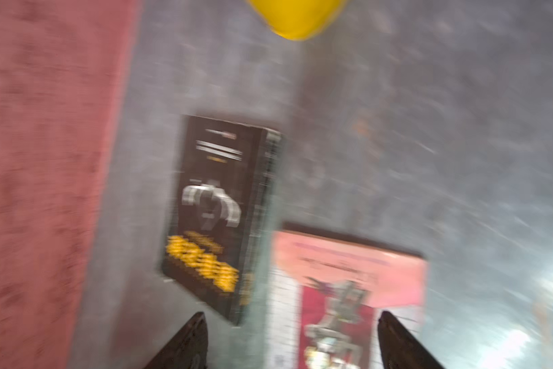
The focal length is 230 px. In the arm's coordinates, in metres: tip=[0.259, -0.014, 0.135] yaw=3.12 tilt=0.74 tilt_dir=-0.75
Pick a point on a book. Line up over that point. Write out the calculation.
Book: at (230, 152)
Spot straight below the gripper: (367, 264)
Gap right in the image ≈ -0.150 m
Gap up in the image ≈ 0.100 m
Image right, in the arm's axes = (cos(yaw), sin(yaw)) = (cos(3.12), sin(3.12)) = (-1.000, 0.022)
Image up, in the arm's axes = (-sin(yaw), cos(yaw)) = (-0.022, -1.000)
Move = gap right * image right + gap up * image up = -0.150 * (-1.000, 0.022) + 0.100 * (-0.022, -1.000) = (0.148, -0.103) m
New position = tip + move = (0.259, -0.014) + (0.148, -0.103) = (0.407, -0.117) m
Length of the move = sqrt(0.148^2 + (-0.103)^2) = 0.180 m
Lined up already (within 0.02 m)? 0.180 >= 0.02, so no
